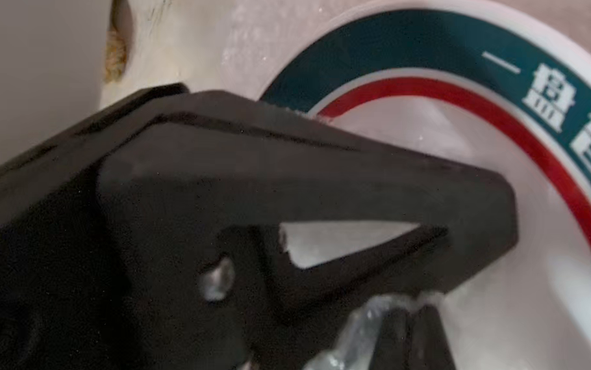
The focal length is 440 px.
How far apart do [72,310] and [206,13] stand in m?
0.220

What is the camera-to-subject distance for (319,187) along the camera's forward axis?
91mm

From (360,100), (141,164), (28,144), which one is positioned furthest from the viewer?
(360,100)

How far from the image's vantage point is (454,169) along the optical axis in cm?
9.8

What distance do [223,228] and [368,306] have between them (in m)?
0.041

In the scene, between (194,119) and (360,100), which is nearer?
(194,119)

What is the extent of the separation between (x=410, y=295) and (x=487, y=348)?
0.092 ft

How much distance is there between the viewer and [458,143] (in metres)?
0.121

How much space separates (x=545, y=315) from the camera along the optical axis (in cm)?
10.2

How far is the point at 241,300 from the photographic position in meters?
0.102

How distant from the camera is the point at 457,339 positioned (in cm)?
12.0

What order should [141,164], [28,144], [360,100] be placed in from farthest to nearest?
1. [360,100]
2. [28,144]
3. [141,164]

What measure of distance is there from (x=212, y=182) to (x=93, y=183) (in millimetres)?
19

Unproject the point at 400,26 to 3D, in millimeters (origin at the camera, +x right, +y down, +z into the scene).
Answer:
(31, -44, 123)

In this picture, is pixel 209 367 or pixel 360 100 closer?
pixel 209 367

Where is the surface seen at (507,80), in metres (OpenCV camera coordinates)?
(0.054, -0.024, 0.101)

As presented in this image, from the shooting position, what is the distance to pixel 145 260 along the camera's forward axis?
9.1cm

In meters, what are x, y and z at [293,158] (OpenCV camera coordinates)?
(0.000, -0.005, 0.093)

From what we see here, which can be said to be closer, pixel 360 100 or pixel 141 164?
pixel 141 164

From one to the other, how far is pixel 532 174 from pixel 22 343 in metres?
0.102

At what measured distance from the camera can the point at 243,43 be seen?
231 millimetres

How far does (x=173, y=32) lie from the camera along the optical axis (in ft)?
1.019
